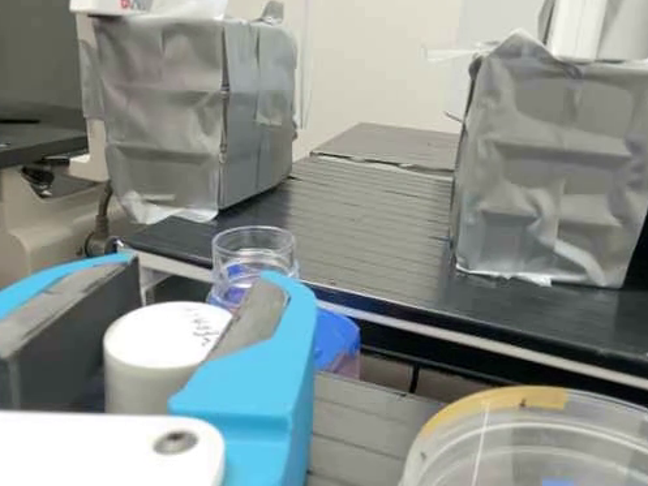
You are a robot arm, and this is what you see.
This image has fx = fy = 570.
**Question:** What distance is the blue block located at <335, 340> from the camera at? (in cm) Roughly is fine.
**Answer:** Its depth is about 26 cm.

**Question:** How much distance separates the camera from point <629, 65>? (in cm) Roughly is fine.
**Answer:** Somewhere near 26 cm.

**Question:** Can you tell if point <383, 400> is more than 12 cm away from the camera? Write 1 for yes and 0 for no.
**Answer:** 1

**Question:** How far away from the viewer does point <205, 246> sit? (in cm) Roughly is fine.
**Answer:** I'd say 31 cm.

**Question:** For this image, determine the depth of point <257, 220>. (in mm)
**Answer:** Point <257, 220> sits about 357 mm away.

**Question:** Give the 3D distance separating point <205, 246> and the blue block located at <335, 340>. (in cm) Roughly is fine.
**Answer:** That's roughly 10 cm.

